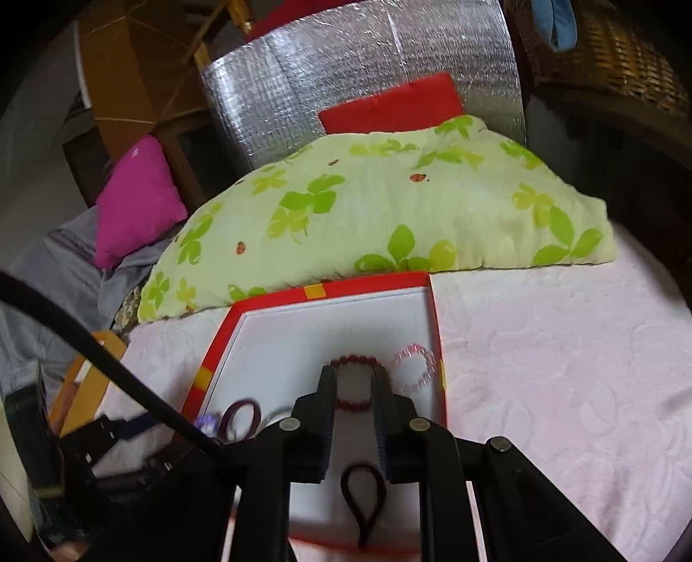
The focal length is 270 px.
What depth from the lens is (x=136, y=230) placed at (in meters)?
0.573

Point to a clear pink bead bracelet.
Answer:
[415,365]

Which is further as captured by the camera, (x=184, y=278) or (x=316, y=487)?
(x=184, y=278)

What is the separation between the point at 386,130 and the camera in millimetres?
618

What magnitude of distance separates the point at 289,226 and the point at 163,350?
12.68 inches

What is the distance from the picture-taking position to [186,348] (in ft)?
1.212

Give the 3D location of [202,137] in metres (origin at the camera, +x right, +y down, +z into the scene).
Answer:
(-0.544, -0.615, 0.721)

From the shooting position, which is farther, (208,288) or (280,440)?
(208,288)

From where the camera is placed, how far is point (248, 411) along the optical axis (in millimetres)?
250

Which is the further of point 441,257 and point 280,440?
point 441,257

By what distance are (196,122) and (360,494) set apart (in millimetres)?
1112

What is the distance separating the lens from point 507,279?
28.3cm

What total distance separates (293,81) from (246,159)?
359 millimetres

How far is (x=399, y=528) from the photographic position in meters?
0.140

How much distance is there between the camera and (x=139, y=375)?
0.356m

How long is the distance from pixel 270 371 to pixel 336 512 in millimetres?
169

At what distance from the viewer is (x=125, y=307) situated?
19.30 inches

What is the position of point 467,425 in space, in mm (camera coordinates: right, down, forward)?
(95, 98, 186)

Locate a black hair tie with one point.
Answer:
(362, 502)

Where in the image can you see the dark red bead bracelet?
(353,383)
